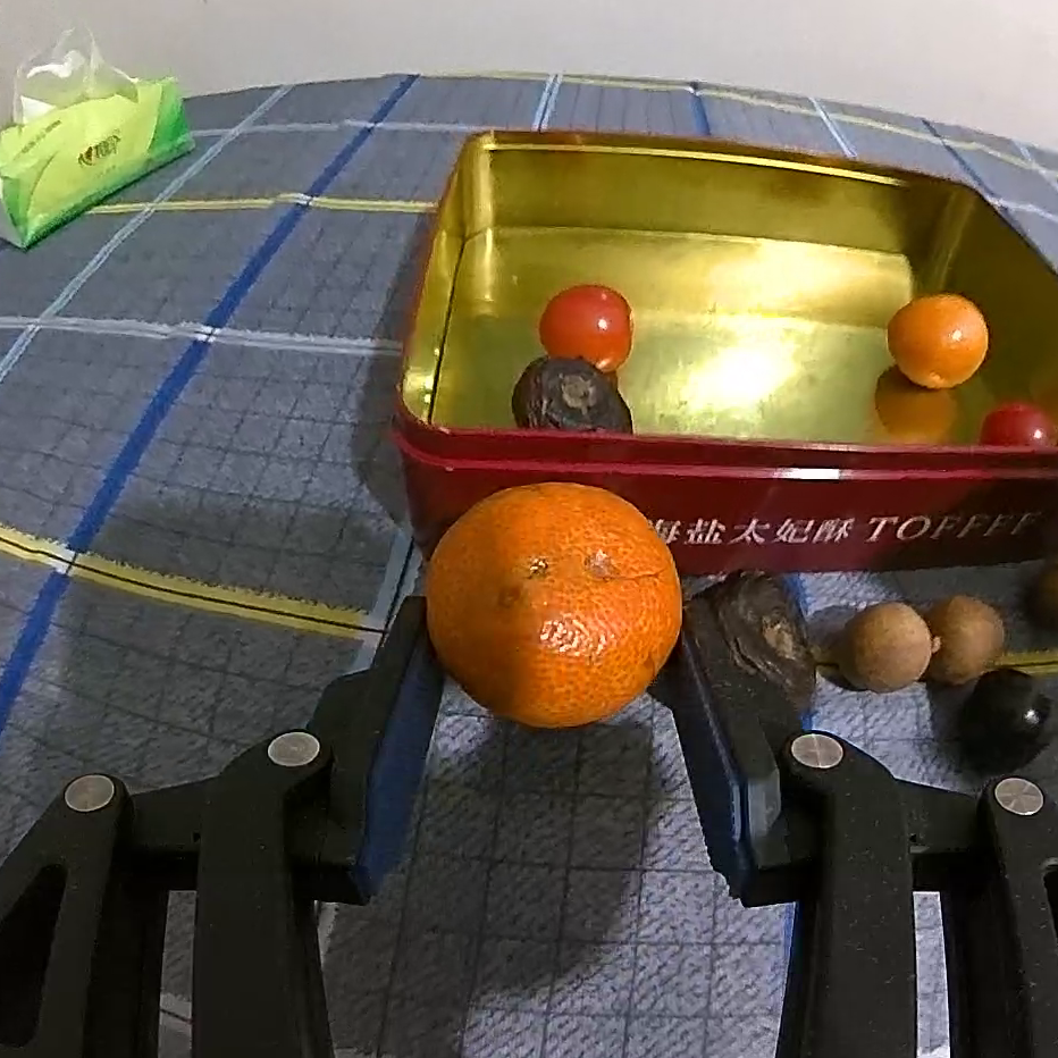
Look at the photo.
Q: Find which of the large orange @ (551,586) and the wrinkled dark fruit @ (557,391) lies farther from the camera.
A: The wrinkled dark fruit is further.
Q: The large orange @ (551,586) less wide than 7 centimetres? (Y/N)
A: Y
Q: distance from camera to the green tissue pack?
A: Close to 30.9 centimetres.
